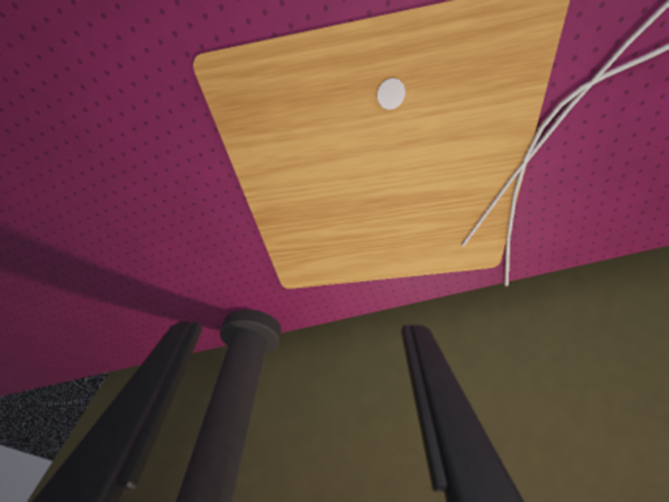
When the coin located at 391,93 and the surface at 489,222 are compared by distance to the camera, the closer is the coin located at 391,93.
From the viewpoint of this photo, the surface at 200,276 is 0.388 meters away.
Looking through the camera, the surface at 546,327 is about 0.548 meters away.
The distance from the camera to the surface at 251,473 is 0.554 meters.
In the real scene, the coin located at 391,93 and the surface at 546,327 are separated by 0.546 meters, point to point.
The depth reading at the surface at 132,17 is 0.214 meters.
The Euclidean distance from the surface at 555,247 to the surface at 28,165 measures 0.580 meters.
